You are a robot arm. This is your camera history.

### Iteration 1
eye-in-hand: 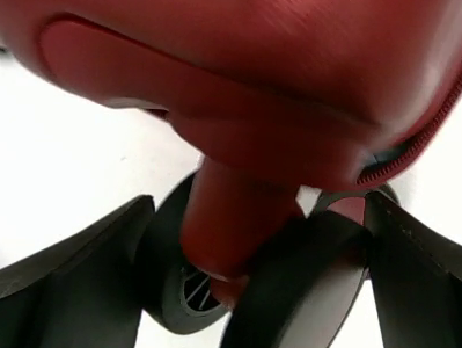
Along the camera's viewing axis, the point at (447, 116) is 0.235 meters out.

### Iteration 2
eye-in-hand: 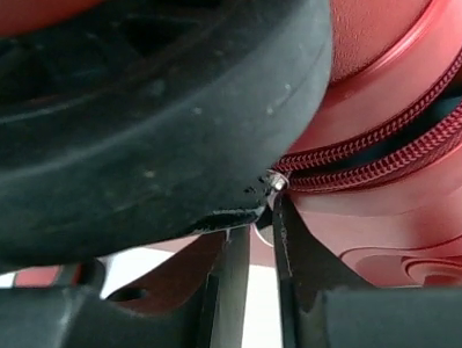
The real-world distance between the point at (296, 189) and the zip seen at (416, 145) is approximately 0.037 meters.
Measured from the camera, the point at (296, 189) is 0.133 meters away.
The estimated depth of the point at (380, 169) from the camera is 0.116 meters.

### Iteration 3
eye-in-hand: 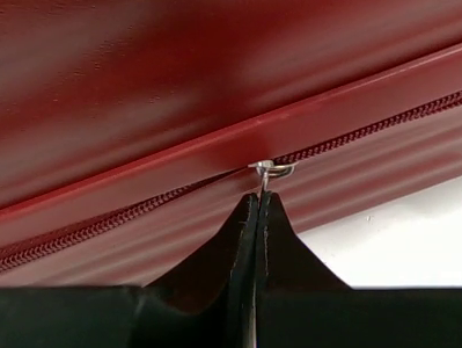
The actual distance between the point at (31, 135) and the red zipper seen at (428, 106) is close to 0.108 meters.
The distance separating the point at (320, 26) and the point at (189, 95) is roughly 0.036 meters.

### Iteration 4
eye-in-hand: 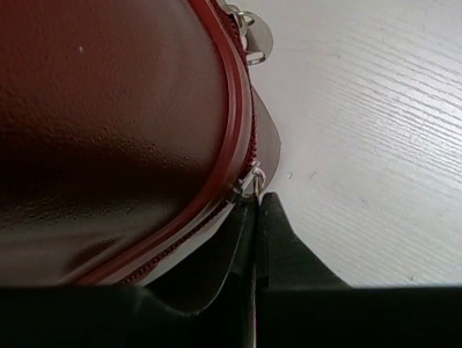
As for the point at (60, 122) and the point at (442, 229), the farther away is the point at (442, 229).
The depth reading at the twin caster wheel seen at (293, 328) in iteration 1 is 0.104 meters.
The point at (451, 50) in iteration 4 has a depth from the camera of 0.235 meters.
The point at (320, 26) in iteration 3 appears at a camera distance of 0.098 meters.
